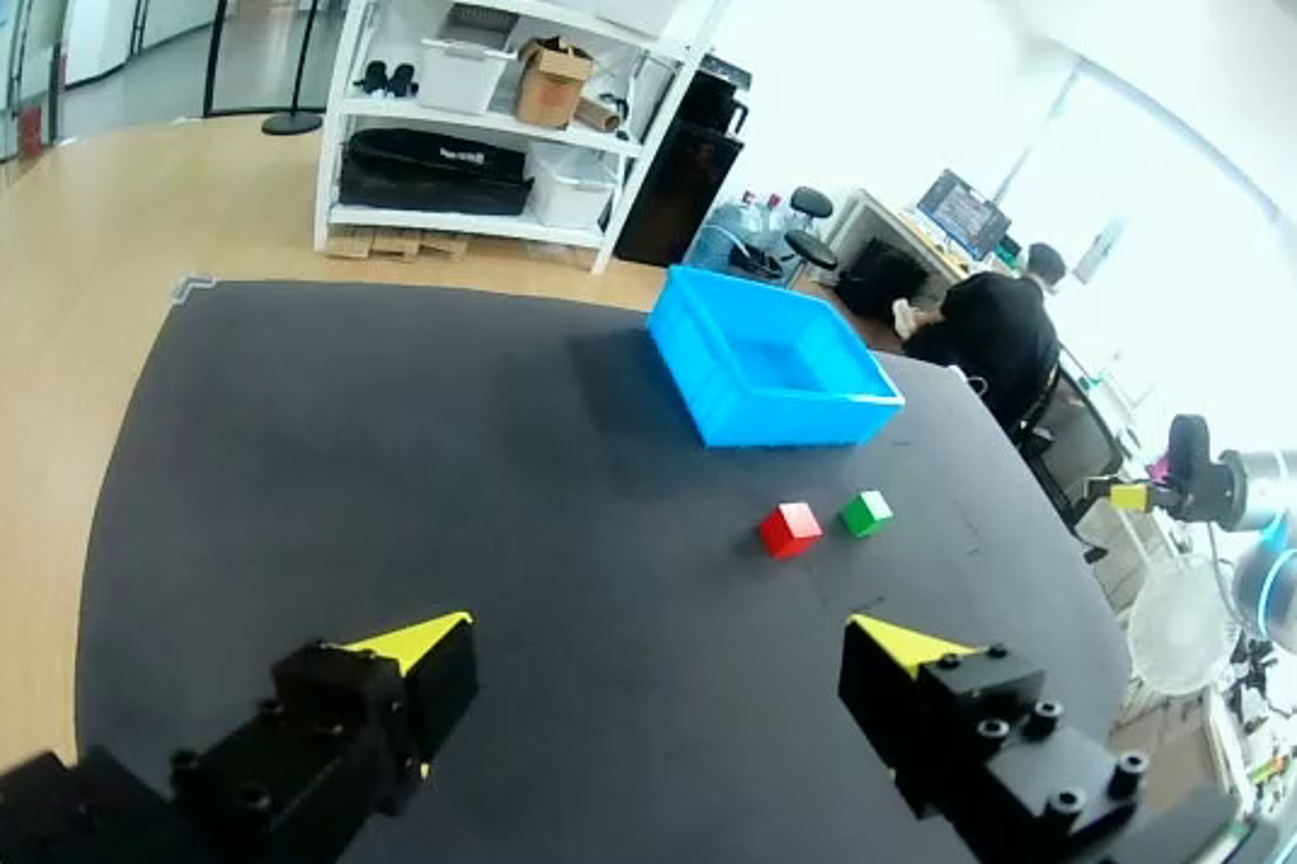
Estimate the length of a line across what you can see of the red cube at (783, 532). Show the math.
Actual size: about 4.3 cm
Endpoints: (762, 543), (814, 517)
Size in pixels = sqrt((814 - 762)^2 + (543 - 517)^2) = 58 px
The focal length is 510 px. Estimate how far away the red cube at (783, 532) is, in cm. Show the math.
Depth = focal length * actual size / size in pixels = 510 * 4.3 / 58 = 37.8 cm
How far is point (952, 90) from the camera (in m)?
2.146
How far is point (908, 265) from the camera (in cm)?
274.4
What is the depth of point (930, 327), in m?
1.915
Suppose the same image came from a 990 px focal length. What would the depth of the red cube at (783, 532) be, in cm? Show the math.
Depth = focal length * actual size / size in pixels = 990 * 4.3 / 58 = 73.4 cm
